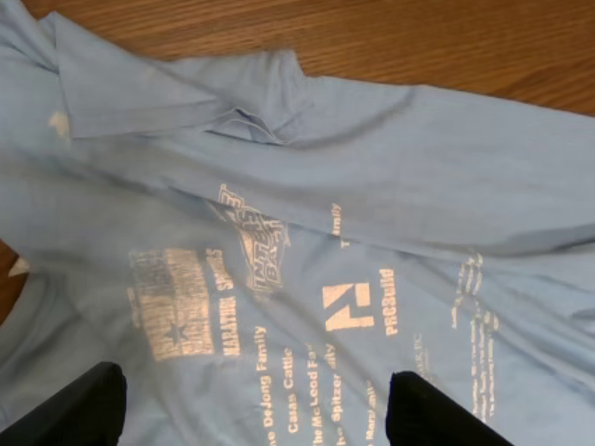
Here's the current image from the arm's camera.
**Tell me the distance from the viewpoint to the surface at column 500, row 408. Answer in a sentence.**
The surface at column 500, row 408 sits about 426 mm away.

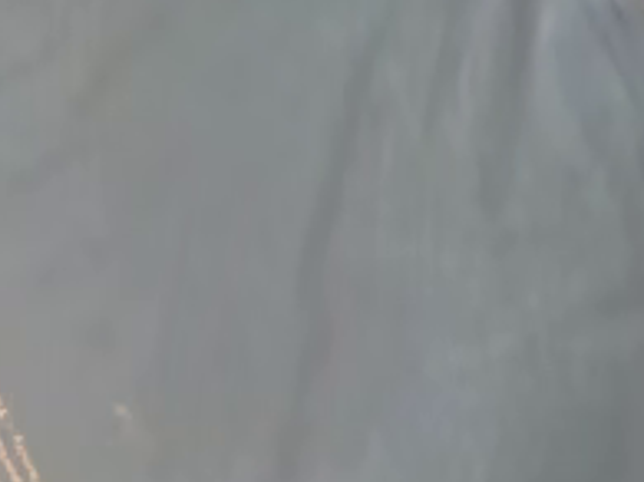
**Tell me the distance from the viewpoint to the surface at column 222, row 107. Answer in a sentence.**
The surface at column 222, row 107 sits about 349 mm away.

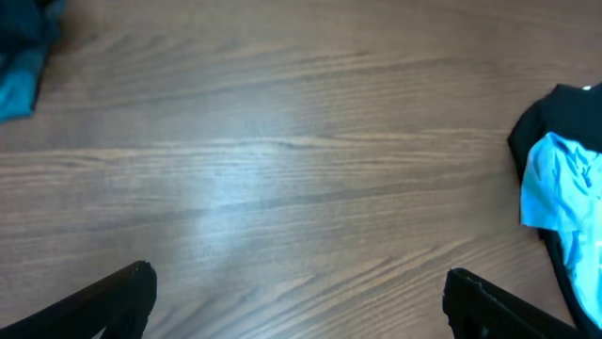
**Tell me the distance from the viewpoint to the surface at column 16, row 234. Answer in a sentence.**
The surface at column 16, row 234 sits about 261 mm away.

